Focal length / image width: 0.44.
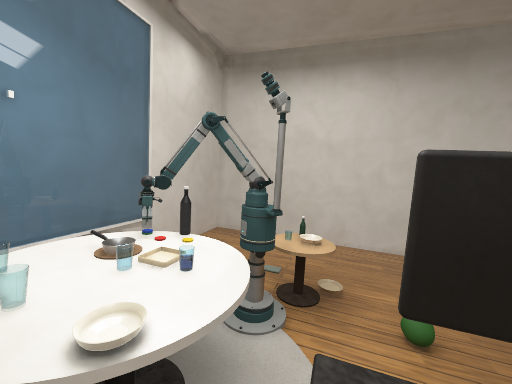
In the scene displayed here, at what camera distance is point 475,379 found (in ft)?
4.918

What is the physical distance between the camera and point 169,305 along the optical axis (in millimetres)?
829

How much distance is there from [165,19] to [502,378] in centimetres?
465.3

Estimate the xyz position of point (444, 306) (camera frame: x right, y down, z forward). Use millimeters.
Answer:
(502, 305, 627)

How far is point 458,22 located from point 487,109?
4.069 ft

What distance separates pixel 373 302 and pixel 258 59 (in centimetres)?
420.4

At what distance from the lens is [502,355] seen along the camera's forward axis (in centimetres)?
172.1

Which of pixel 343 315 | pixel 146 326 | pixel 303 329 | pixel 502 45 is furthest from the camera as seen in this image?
pixel 502 45

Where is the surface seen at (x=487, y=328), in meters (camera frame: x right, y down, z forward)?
(0.589, 0.347, 0.599)

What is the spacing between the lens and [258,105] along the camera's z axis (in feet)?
14.408

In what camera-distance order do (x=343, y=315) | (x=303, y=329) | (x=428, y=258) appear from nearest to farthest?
(x=428, y=258) → (x=303, y=329) → (x=343, y=315)

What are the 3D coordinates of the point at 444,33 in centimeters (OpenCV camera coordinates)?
(271.0, -227.8, 338.6)

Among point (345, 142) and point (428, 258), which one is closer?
point (428, 258)

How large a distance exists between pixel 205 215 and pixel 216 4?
3.206 meters

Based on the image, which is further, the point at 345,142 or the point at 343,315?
the point at 345,142

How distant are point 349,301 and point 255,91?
3.723 meters

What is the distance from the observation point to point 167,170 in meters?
1.659

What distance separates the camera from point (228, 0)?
2.995 m

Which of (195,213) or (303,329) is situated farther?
(195,213)

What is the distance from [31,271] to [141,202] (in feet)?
2.201

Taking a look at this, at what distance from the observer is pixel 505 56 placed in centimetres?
318.4

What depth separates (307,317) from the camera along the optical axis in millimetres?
2032

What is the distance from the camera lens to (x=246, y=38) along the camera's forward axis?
3.851 m
